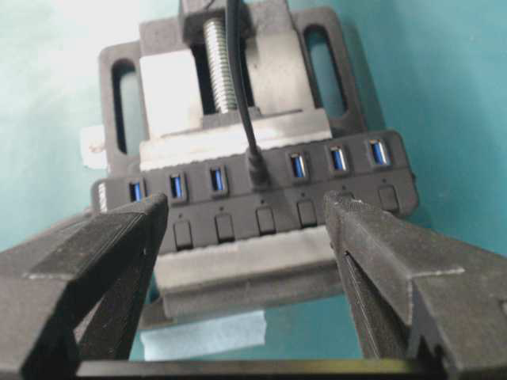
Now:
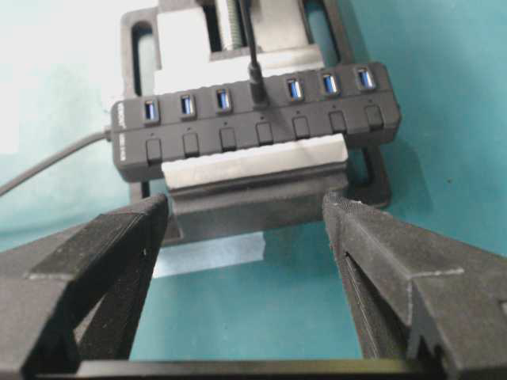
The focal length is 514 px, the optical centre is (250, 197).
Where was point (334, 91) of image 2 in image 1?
[344, 168]
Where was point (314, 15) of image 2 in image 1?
[317, 48]
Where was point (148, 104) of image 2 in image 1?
[133, 185]
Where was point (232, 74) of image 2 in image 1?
[227, 145]
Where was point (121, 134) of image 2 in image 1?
hidden
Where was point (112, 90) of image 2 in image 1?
[93, 141]
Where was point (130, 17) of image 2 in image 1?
[109, 54]
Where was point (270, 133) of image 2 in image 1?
[272, 220]
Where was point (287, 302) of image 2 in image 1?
out of view
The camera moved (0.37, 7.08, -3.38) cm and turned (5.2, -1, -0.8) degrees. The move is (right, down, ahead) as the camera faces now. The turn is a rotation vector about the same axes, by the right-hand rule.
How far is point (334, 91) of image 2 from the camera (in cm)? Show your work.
In image 1: (344, 168)
Lens distortion: small
With the camera's turn undone = (344, 168) rotated by (-5.2, 1, 0.8) degrees = (353, 216)
Shift in y = 216 - 91 = 125 px
Pixels from centre = 216 - 197 = 19 px
Depth = (focal length · move down - pixels from centre · move ahead) / shift = (514 · 7.08 - 19 · (-3.38)) / 125 = (3639.12 - (-64.22)) / 125 = 3703.34 / 125 = 29.6 cm
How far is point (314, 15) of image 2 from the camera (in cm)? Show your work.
In image 1: (317, 48)
Lens distortion: small
With the camera's turn undone = (317, 48) rotated by (-5.2, 1, 0.8) degrees = (326, 98)
Shift in y = 98 - 15 = 83 px
Pixels from centre = 98 - 197 = -99 px
Depth = (focal length · move down - pixels from centre · move ahead) / shift = (514 · 7.08 - (-99) · (-3.38)) / 83 = (3639.12 - 334.62) / 83 = 3304.5 / 83 = 39.8 cm
